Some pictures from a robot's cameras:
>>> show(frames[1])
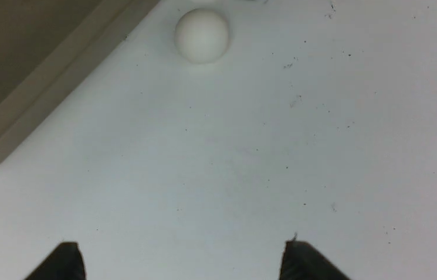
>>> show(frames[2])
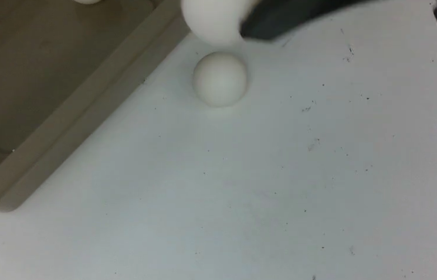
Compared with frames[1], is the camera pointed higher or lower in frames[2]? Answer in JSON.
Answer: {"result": "higher"}
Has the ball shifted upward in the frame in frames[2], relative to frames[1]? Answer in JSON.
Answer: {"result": "no"}
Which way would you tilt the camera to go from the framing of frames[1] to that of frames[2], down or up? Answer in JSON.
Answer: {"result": "up"}
